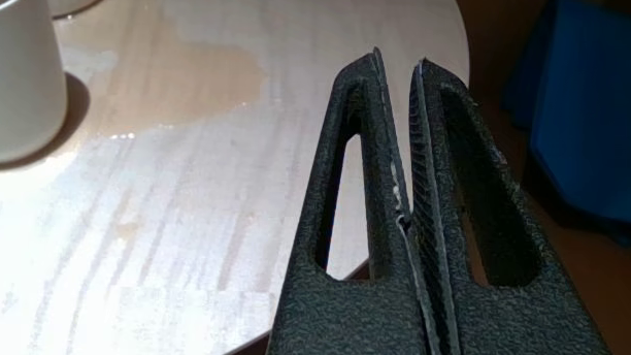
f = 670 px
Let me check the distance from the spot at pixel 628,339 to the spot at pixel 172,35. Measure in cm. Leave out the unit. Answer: 50.8
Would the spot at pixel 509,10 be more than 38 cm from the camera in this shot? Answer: yes
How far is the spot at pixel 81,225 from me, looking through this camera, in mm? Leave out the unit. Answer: 346
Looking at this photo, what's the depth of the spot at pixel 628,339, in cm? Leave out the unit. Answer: 64.3
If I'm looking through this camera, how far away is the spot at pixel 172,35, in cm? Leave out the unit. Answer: 45.3
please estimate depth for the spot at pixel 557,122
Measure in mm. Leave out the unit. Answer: 695
